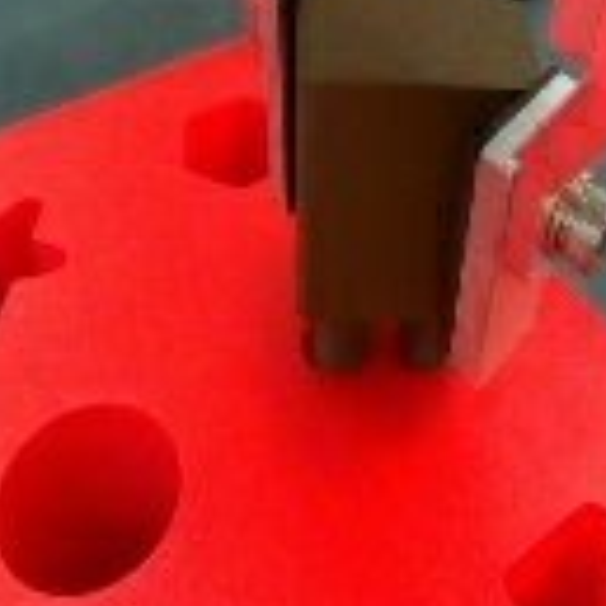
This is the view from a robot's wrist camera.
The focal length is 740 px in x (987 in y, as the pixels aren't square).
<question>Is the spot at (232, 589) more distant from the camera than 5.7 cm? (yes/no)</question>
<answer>Yes.</answer>
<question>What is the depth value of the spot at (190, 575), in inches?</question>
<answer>5.1 in.</answer>
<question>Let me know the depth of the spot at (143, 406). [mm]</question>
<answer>155 mm.</answer>
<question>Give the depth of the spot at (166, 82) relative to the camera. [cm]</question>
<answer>23.0 cm.</answer>
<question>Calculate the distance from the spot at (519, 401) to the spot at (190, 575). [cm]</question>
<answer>7.1 cm.</answer>
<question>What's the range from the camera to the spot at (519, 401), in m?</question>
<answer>0.149 m.</answer>
